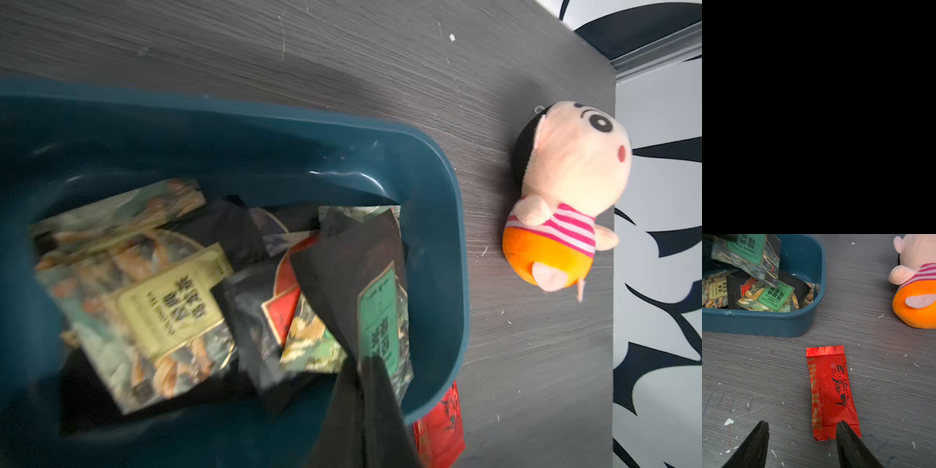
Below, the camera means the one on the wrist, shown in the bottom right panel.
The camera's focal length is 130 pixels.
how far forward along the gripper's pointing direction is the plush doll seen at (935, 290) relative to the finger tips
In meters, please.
0.122
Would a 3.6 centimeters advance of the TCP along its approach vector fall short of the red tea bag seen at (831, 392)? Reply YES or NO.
YES
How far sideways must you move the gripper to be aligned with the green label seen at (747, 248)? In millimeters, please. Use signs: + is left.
+65
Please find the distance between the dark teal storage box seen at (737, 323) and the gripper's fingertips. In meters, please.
0.140
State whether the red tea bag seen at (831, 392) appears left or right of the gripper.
right
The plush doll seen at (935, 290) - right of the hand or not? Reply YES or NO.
YES
